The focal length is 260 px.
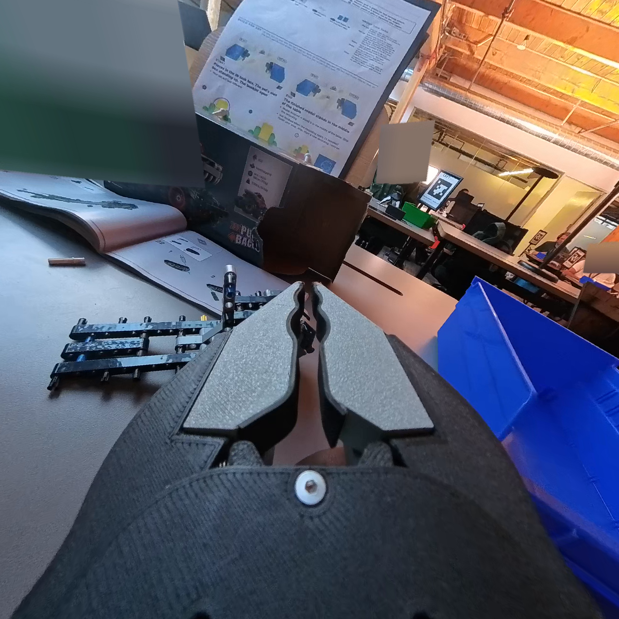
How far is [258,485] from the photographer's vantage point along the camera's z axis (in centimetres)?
5.0

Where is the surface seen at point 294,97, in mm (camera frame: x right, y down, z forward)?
(-25, -346, 424)

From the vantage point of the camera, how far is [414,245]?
188.8 cm

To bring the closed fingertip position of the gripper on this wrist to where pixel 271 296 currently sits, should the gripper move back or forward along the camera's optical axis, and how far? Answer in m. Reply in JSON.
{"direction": "forward", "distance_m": 0.051}

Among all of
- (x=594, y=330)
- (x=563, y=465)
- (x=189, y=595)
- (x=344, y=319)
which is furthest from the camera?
(x=594, y=330)

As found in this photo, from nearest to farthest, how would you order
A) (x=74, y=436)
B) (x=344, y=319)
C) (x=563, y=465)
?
(x=344, y=319) → (x=74, y=436) → (x=563, y=465)

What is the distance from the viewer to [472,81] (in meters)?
4.995

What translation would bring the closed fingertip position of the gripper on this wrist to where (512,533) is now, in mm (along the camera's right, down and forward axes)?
(37, 55, -105)

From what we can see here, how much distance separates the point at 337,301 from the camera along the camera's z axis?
0.116m

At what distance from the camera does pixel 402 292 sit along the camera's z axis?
52.1 centimetres

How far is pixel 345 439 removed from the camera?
7.2 cm

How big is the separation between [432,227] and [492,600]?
2.307 metres

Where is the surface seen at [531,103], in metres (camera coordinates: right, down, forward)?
(4.232, -3.924, 4.959)

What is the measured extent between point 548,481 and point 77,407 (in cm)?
39.6

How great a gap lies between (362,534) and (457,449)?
3.1cm

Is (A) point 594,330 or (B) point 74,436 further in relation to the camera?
(A) point 594,330

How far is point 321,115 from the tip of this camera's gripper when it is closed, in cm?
40.6

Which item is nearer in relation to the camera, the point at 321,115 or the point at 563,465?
the point at 563,465

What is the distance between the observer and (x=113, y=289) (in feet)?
0.747

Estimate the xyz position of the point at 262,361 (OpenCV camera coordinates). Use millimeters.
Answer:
(-15, 17, 83)

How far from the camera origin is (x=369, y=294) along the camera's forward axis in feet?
1.461

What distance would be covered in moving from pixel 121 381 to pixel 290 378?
0.150m

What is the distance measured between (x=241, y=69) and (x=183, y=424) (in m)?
0.563

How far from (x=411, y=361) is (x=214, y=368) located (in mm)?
63

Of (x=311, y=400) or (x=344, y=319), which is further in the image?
(x=311, y=400)

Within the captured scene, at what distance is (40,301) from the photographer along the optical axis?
19.2 cm

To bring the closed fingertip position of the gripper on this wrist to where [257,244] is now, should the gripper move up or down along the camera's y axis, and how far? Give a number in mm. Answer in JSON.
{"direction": "up", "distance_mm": 70}
